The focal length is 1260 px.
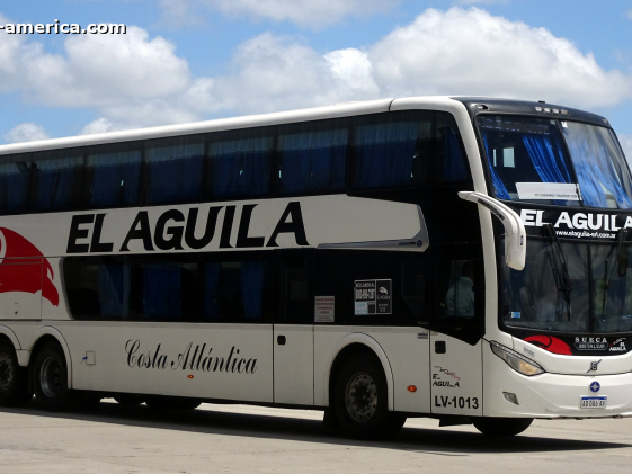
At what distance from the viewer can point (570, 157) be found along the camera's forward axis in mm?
15654

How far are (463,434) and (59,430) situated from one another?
5.71 m

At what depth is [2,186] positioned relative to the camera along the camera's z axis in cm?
2245

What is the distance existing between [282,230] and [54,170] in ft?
19.0

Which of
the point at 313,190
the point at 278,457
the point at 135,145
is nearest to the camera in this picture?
the point at 278,457

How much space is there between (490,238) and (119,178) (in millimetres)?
7581

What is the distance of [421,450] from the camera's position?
48.8ft

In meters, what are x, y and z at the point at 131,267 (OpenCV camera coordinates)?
(-2.93, 0.48, 19.93)

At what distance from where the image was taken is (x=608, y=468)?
13005 millimetres

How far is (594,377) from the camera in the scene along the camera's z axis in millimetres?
14990

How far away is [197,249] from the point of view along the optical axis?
18.8 meters

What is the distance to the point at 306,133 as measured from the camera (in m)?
17.2

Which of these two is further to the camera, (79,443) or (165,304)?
(165,304)

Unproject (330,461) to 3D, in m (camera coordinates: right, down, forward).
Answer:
(0.16, 2.40, 13.47)

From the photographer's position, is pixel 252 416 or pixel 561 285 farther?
pixel 252 416

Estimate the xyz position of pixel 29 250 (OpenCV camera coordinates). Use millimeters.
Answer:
(-4961, 234, 21746)

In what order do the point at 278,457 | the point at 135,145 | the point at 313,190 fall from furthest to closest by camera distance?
the point at 135,145, the point at 313,190, the point at 278,457

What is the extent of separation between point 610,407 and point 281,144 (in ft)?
18.9

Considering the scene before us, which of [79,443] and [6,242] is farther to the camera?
[6,242]

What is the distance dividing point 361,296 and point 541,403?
294 centimetres

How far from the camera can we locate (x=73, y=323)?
20.9 meters

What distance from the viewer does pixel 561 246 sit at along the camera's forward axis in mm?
15145

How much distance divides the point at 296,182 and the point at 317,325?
1.99 m
